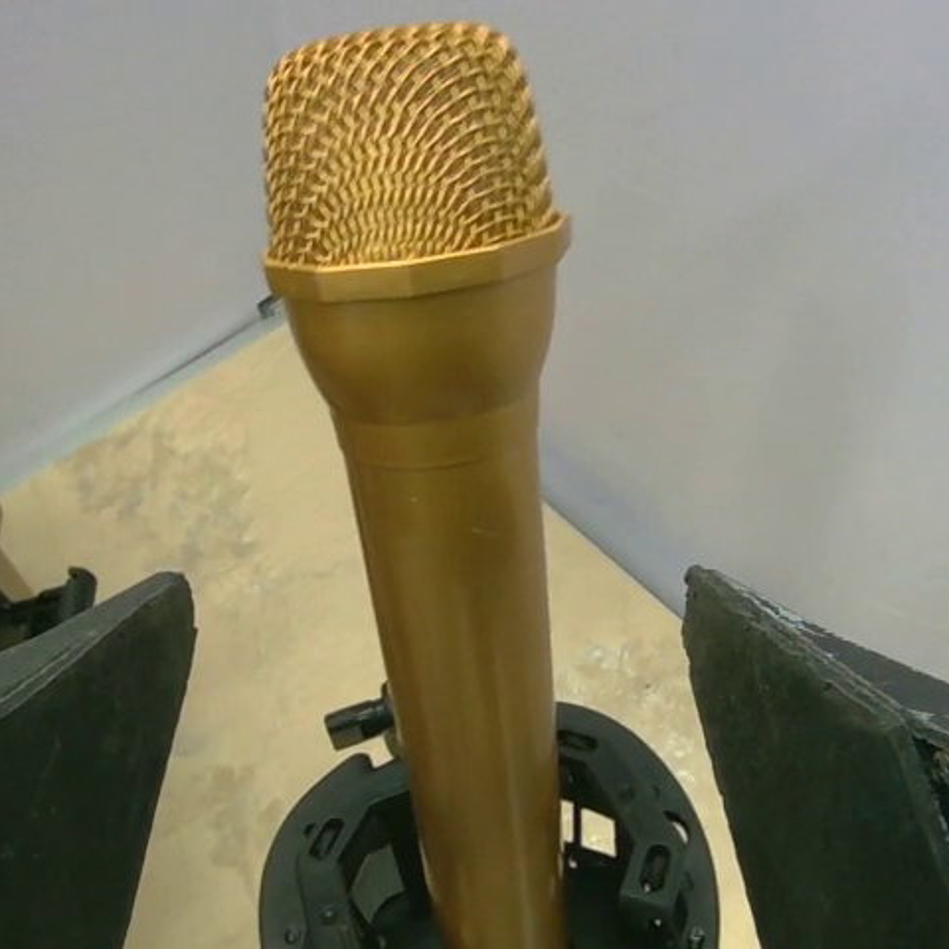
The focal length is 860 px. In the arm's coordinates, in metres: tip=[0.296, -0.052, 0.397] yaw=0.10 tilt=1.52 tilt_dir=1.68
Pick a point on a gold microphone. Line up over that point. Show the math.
Gold microphone: pixel (416, 226)
Going straight down, the gripper lands at: (436, 679)
Offset right in the picture ≈ 0.003 m
Offset up in the picture ≈ 0.028 m
Picture right, in the arm's axes = (cos(yaw), sin(yaw)) = (cos(0.10), sin(0.10)) = (0.995, 0.100)
Picture up, in the arm's axes = (-sin(yaw), cos(yaw)) = (-0.100, 0.995)
Move = offset right × picture right + offset up × picture up = 0.003 × (0.995, 0.100) + 0.028 × (-0.100, 0.995) = (0.000, 0.028) m
Target = tip + move = (0.296, -0.052) + (0.000, 0.028) = (0.296, -0.024) m
Distance to move = √(0.000² + 0.028²) = 0.028 m
Lined up before moving (within 0.02 m)? 0.028 ≥ 0.02, so no
